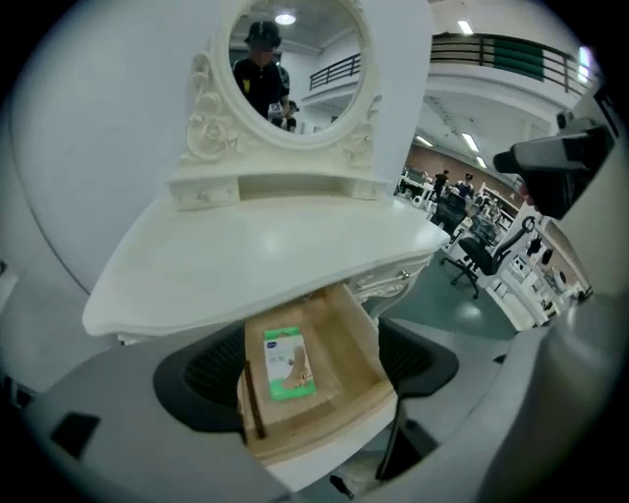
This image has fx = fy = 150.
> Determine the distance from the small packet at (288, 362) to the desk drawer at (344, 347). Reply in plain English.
Between the small packet at (288, 362) and the desk drawer at (344, 347), the distance is 118 millimetres.
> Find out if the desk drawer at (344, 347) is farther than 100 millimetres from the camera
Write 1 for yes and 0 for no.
1
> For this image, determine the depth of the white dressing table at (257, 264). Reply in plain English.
The photo places the white dressing table at (257, 264) at a depth of 252 millimetres.
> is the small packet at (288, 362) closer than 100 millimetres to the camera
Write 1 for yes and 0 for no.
0
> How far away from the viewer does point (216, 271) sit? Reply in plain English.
Point (216, 271) lies at roughly 224 millimetres from the camera.
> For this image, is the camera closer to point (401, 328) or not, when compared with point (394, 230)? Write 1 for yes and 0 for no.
1
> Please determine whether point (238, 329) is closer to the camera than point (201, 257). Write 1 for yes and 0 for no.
1
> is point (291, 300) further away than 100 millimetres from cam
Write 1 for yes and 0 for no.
1
